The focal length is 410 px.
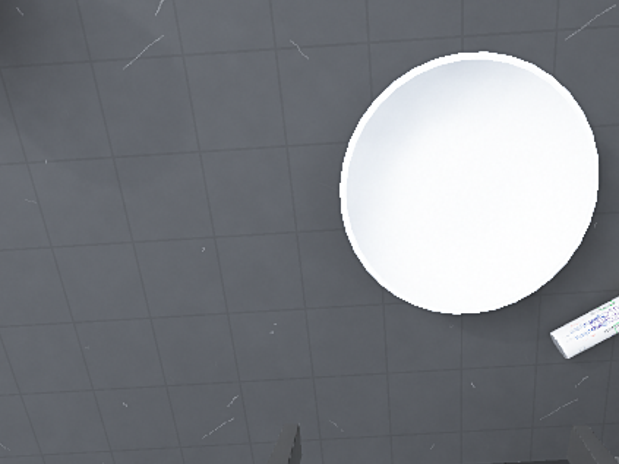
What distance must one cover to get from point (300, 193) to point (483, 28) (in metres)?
0.132

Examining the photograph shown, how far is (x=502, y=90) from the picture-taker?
7.90 inches

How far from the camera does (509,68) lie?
0.189 metres

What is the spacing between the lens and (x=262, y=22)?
0.751 feet

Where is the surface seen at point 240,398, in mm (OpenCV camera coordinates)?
(-44, 114, 278)

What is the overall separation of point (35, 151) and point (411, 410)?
27.7cm

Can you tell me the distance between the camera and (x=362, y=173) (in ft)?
0.714

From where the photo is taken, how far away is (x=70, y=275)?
275 millimetres

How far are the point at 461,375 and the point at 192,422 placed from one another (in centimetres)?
18.8

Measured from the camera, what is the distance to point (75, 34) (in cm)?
24.5

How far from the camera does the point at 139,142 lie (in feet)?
0.826

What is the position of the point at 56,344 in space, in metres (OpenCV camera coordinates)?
(-0.160, 0.075, 0.287)

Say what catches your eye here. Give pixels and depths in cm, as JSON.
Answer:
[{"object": "bowl", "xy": [469, 183], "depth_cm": 22.4}, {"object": "battery", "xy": [609, 319], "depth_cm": 21.4}]

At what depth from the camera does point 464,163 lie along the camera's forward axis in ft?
0.729
